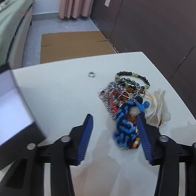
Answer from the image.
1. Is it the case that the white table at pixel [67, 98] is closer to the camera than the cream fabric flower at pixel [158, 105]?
no
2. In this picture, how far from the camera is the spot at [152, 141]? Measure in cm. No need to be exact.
8 centimeters from the camera.
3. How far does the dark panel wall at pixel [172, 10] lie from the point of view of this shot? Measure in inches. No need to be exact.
17 inches, roughly.
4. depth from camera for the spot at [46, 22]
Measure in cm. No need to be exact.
The depth is 123 centimeters.
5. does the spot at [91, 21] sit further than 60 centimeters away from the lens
yes
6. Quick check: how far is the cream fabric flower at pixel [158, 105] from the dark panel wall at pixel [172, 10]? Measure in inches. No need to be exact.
Roughly 26 inches in a straight line.
